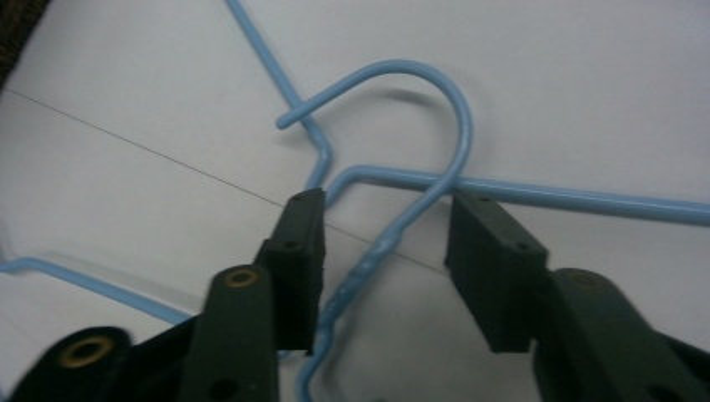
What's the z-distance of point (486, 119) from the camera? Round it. Somewhere near 11 centimeters.
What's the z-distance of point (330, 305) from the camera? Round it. Somewhere near 11 centimeters.
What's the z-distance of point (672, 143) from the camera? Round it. Somewhere near 10 centimeters.
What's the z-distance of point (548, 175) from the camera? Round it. Somewhere near 11 centimeters.
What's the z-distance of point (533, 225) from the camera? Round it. Somewhere near 10 centimeters.
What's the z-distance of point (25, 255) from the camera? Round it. Somewhere near 16 centimeters.
